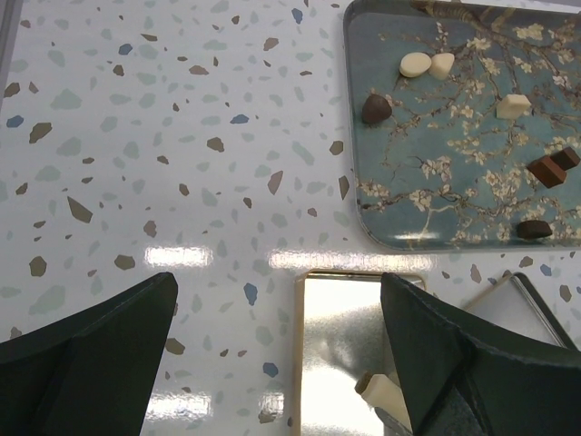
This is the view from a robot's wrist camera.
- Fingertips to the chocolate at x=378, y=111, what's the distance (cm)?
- The separation between the fingertips and the chocolate at x=378, y=111 measures 28.7 cm.
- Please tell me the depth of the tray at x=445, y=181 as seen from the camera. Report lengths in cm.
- The camera sees the tray at x=445, y=181 at a depth of 39.5 cm.
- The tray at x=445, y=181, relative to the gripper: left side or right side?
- The tray at x=445, y=181 is positioned to the gripper's right.
